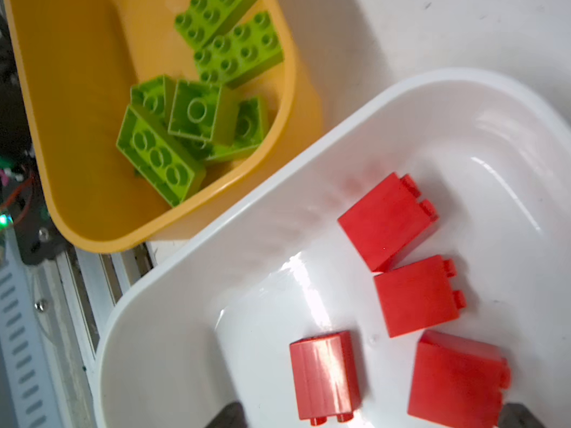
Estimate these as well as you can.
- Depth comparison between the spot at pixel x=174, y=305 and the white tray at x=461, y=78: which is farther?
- The spot at pixel x=174, y=305 sits farther back.
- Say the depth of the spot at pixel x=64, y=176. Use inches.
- Approximately 9.8 inches.
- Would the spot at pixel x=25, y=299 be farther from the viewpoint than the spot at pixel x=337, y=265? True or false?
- True.
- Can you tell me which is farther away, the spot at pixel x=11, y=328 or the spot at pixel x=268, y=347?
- The spot at pixel x=11, y=328 is more distant.
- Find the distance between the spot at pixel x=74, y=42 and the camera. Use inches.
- About 11.9 inches from the camera.
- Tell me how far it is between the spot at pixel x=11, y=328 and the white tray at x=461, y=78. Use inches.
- They're about 14.6 inches apart.
